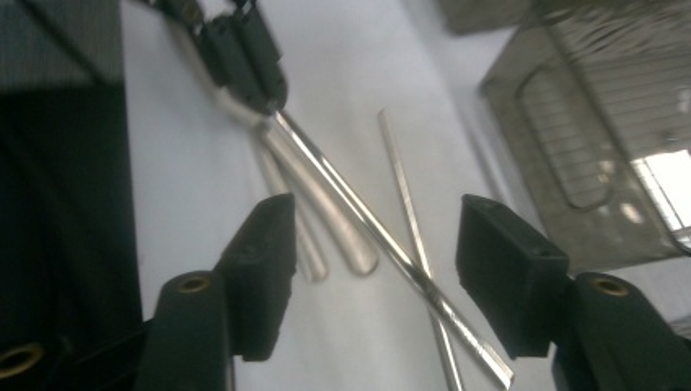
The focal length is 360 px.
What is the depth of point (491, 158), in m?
0.24
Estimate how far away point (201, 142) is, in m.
0.23
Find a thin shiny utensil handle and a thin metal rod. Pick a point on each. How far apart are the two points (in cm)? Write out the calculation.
Thin shiny utensil handle: pixel (354, 241), depth ≈ 21.2 cm
Thin metal rod: pixel (452, 372), depth ≈ 19.3 cm
Difference across the image ≈ 8.7 cm
Depth difference = 21.2 - 19.3 = 1.9 cm
Total distance = √(difference across the image² + depth difference²) = √(8.7² + 1.9²) = 8.9 cm
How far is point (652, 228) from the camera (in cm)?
15.5
